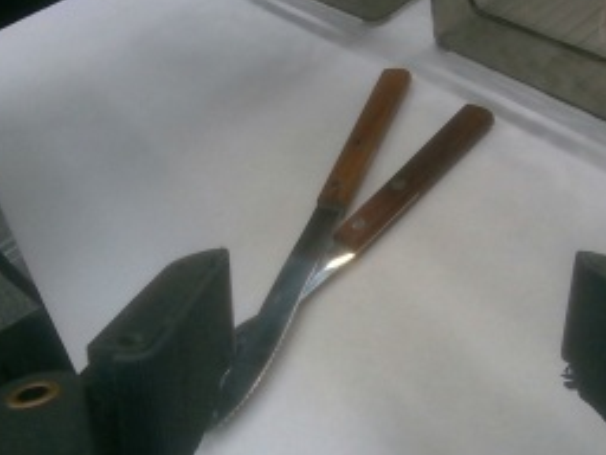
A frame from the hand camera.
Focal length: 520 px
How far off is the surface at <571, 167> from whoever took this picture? Around 21.5 cm.
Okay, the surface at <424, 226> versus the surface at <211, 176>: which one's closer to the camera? The surface at <424, 226>.
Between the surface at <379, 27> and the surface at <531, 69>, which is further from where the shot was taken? The surface at <379, 27>.
